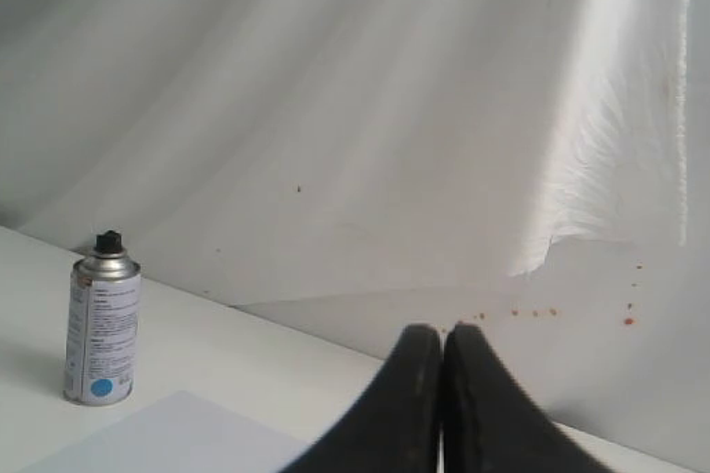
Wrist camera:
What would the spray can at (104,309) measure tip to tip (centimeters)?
approximately 16.8 cm
